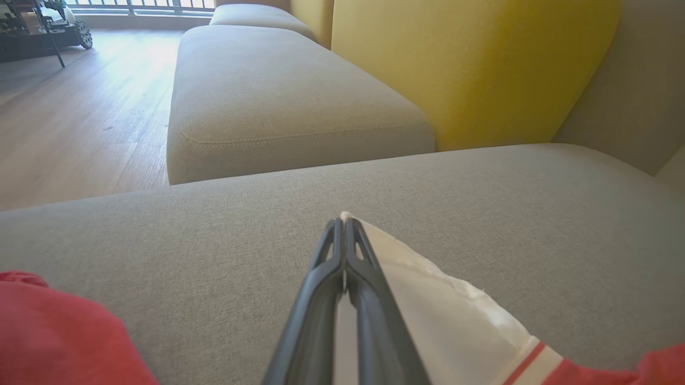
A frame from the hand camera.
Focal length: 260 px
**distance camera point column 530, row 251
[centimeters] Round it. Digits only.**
24

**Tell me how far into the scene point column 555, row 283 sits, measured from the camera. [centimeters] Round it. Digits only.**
21

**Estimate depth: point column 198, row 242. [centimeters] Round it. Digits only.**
21

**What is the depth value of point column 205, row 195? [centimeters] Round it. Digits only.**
27

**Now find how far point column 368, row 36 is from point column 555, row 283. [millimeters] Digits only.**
1018

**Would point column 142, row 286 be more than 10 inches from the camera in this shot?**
No.

